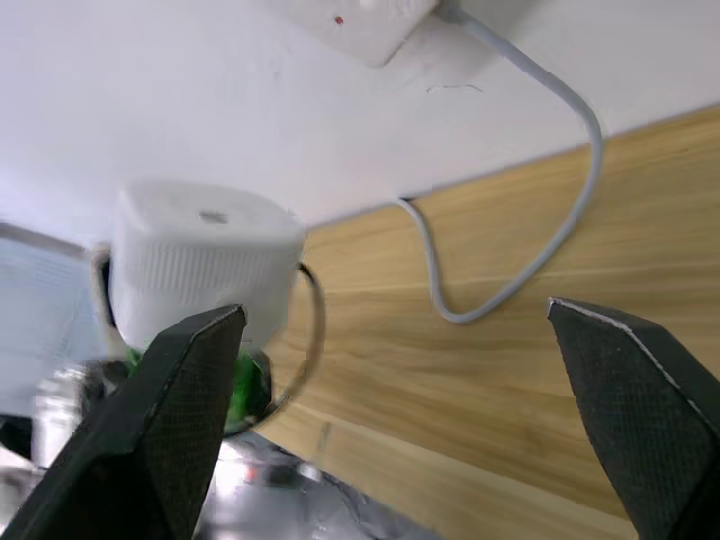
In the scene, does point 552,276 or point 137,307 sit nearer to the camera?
point 137,307

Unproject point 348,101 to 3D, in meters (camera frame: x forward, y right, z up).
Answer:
(0.334, -0.012, 0.129)

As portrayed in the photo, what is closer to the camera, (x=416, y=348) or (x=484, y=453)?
(x=484, y=453)

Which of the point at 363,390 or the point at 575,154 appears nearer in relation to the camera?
the point at 575,154

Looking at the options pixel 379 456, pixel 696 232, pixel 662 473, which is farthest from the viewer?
pixel 379 456

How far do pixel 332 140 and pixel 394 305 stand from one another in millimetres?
167

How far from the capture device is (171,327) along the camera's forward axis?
83 mm

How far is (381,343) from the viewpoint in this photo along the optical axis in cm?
42.9

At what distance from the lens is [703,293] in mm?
231

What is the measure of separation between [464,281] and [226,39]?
25.5 cm

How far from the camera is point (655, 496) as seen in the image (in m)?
0.07

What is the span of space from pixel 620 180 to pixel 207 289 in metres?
0.27

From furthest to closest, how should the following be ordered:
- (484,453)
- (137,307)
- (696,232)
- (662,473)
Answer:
(484,453) > (696,232) > (137,307) > (662,473)

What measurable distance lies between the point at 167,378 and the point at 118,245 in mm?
79

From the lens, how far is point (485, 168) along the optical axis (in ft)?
1.26

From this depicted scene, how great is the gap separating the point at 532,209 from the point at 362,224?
9.28 inches

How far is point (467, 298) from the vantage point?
14.17 inches

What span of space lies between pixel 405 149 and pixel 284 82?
0.12m

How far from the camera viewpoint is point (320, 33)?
0.23 meters

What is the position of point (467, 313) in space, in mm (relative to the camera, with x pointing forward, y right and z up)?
(348, 82, -33)

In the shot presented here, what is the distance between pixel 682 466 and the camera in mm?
63

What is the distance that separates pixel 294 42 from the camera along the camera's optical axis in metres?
0.28

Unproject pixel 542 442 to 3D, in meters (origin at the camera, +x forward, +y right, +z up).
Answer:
(0.272, 0.111, -0.106)
